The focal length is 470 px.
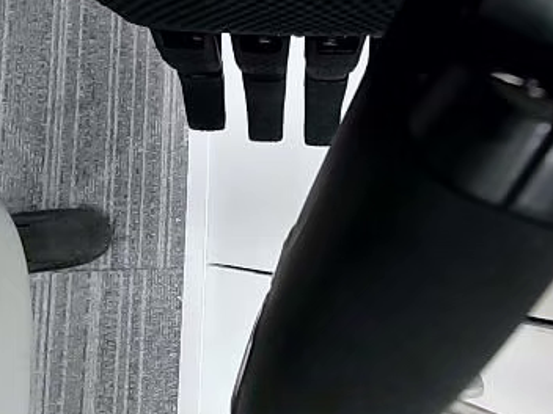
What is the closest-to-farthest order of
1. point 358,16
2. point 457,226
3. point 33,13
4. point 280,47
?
point 457,226, point 358,16, point 280,47, point 33,13

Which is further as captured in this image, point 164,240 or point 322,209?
point 164,240

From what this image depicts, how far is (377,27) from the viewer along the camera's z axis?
0.256 feet

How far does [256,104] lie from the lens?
0.534ft

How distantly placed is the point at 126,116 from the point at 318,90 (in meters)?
0.490

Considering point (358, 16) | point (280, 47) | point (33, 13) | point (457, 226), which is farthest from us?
point (33, 13)

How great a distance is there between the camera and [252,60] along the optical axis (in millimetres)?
125

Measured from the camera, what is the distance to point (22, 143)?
0.537m

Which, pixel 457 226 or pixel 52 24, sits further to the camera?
pixel 52 24

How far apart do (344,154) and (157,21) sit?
1.99 inches

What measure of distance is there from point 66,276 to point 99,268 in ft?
0.115

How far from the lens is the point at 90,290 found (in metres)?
0.564

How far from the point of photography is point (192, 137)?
0.593m

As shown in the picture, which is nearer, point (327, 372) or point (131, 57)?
point (327, 372)

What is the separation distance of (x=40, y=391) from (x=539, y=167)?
61.1cm

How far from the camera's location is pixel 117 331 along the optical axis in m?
0.575

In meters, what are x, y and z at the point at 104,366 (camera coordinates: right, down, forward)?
(-0.197, 0.183, 0.569)

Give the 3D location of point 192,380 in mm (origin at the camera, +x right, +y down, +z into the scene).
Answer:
(-94, 196, 555)

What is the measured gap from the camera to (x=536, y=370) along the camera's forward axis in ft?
0.526

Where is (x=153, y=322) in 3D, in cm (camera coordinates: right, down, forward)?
(-14.9, 13.9, 59.2)

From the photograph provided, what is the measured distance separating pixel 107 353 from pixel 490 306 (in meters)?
0.587

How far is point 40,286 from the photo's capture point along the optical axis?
542 mm
